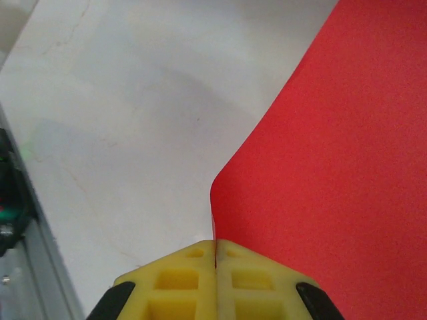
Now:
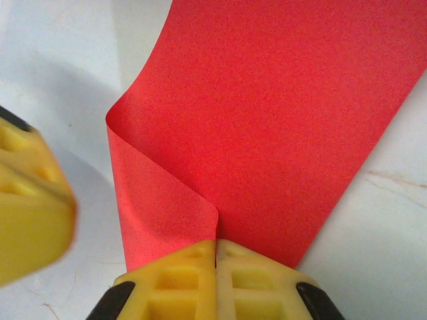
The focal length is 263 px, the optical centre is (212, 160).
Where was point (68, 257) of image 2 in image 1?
[174, 226]
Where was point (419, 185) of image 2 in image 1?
out of view
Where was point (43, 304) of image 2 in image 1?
[136, 265]
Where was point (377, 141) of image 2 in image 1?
out of view
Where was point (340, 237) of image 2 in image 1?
out of view
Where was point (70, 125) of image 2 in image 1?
[198, 119]
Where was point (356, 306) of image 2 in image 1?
out of view
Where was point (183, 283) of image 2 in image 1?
moved
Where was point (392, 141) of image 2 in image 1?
out of view
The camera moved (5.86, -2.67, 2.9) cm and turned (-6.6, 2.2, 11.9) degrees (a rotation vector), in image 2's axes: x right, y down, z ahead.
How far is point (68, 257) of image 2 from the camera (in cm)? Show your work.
Match in image 1: (174, 226)
Lens distortion: small
Corrected for the turn = (174, 226) rotated by (6.6, -2.2, -11.9) degrees = (176, 202)
Parallax in x = 176 − 68 = 108 px
Pixels from centre = 176 − 212 = -36 px
Depth = (focal length × move right − pixels from centre × move ahead) / parallax = (263 × 5.86 − (-36) × 2.9) / 108 = (1541.18 − (-104.4)) / 108 = 1645.58 / 108 = 15.2 cm
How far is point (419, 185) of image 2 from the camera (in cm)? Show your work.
Match in image 1: out of view, so can't triangulate
Depth by eye ≈ 6.7 cm
